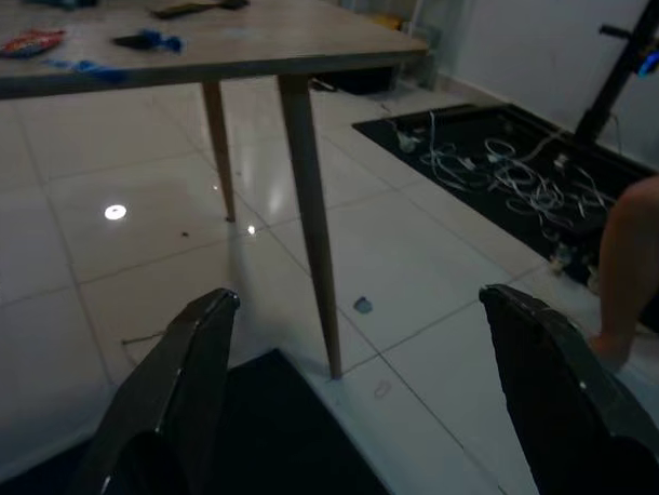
Q1. Work out how far point [281, 92] is from the camera's viewpoint.
A1. 0.573 m

Q2. What is the distance between the camera and point [210, 316]?
A2. 0.094 m

Q3. What is the direct line distance between point [281, 92] and point [337, 376]?
A3. 0.571 m

